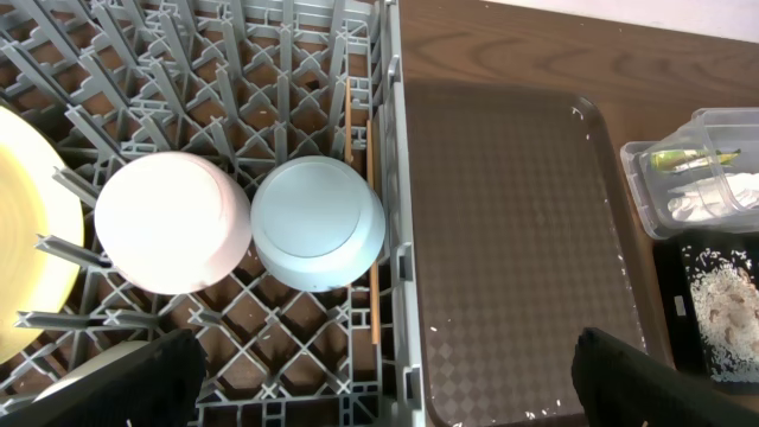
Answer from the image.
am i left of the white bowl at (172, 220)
No.
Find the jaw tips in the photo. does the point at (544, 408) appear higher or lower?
Lower.
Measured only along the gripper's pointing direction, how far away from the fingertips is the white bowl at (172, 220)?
Roughly 18.5 cm.
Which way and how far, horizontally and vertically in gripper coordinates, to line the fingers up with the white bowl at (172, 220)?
Left by 15.7 cm, down by 5.8 cm.
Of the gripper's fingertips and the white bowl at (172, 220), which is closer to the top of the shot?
The white bowl at (172, 220).
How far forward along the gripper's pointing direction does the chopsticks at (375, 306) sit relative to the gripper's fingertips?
Roughly 22.6 cm.
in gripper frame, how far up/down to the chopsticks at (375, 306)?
Down by 17.3 cm.
